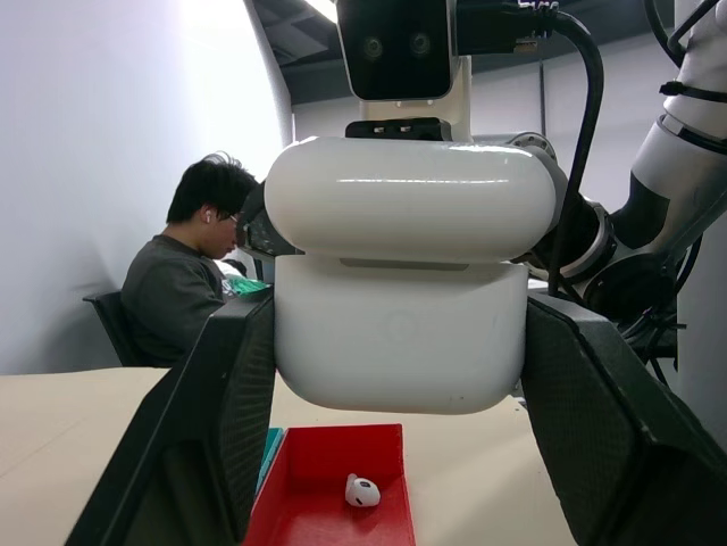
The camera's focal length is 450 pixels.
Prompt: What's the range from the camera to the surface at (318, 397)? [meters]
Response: Around 0.088 m.

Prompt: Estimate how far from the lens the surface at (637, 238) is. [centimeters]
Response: 32.4 cm.

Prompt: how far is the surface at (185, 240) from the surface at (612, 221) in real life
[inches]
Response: I get 36.7 in.

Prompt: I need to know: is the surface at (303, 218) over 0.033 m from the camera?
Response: Yep

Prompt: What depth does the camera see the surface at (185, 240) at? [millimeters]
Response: Maybe 1048 mm.

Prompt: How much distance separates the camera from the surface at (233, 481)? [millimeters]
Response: The surface at (233, 481) sits about 65 mm away.

